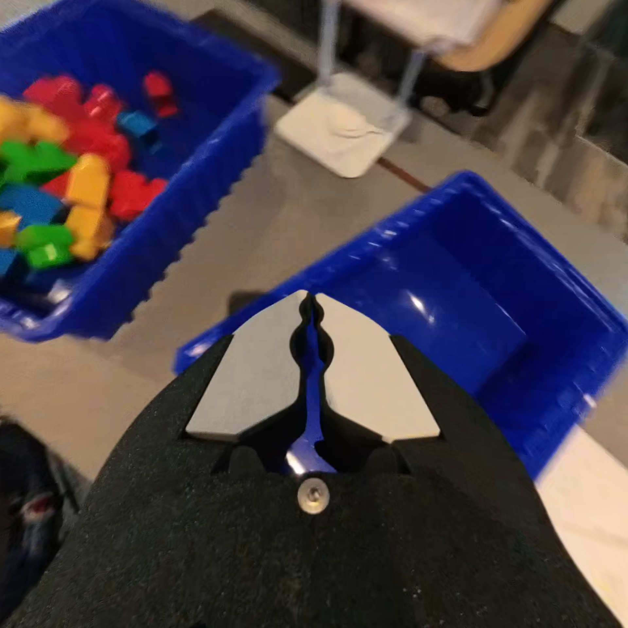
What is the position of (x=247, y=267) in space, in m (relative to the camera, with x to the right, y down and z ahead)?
(-0.092, -0.063, 0.361)

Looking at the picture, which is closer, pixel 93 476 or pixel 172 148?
pixel 93 476

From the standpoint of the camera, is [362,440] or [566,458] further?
[566,458]

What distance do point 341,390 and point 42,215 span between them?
0.391 m

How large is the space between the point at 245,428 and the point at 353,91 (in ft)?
2.073

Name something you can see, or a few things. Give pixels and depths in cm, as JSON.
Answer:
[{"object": "block bin", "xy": [190, 190], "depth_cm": 30.2}]

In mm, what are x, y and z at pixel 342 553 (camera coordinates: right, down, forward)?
(4, 38, 42)

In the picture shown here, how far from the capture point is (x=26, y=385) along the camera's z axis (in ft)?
0.920

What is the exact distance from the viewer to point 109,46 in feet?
1.257

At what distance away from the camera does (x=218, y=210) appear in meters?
0.382

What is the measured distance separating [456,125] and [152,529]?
2.290 meters

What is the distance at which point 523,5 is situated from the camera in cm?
27.1

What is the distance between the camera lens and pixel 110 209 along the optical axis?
0.326 m

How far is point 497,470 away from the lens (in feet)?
0.183

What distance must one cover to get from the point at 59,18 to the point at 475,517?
599mm

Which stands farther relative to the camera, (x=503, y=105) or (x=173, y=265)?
(x=503, y=105)

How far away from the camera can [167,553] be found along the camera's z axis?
0.136ft

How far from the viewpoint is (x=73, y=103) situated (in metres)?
0.341
